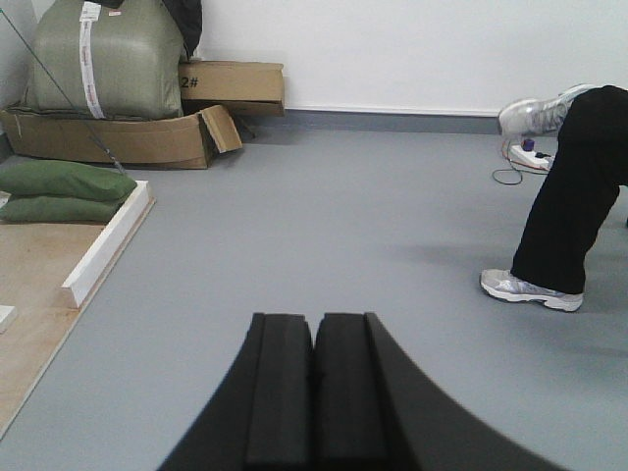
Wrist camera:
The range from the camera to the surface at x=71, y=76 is 2.02 m.
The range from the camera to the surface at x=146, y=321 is 1.41 m.
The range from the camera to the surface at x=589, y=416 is 1.16 m.
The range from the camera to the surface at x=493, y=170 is 2.30 m.
